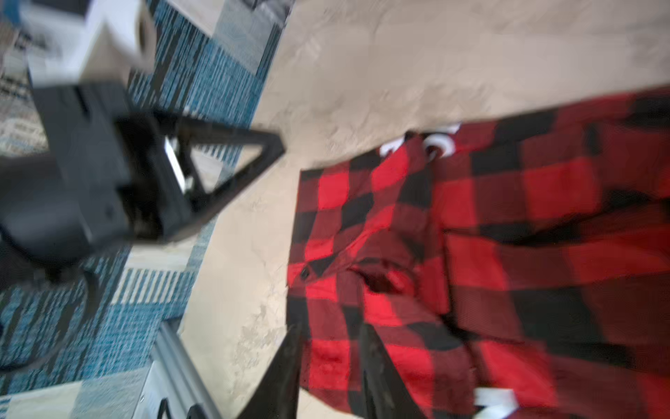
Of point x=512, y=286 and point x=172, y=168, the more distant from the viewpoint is point x=512, y=286.
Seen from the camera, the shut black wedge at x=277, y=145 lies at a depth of 0.17 m.
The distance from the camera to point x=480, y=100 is 0.23 m.
